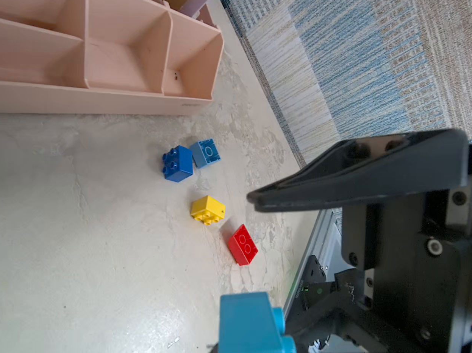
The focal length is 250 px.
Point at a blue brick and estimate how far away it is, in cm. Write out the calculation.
Location: (177, 159)
Endpoints: (177, 146), (177, 181)
Size in the image = 181 − 146 = 35 px
True size ≈ 4.0 cm
Distance = focal length × true size / size in the image = 250 × 4.0 / 35 = 28.6 cm
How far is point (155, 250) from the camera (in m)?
0.281
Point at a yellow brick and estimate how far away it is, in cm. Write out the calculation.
Location: (207, 209)
Endpoints: (193, 202), (221, 219)
Size in the image = √((221 − 193)² + (219 − 202)²) = 33 px
True size ≈ 4.2 cm
Distance = focal length × true size / size in the image = 250 × 4.2 / 33 = 31.8 cm
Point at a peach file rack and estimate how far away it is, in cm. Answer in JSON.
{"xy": [10, 52], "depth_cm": 18.8}
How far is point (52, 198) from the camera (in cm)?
21.8
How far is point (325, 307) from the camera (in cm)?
16.1
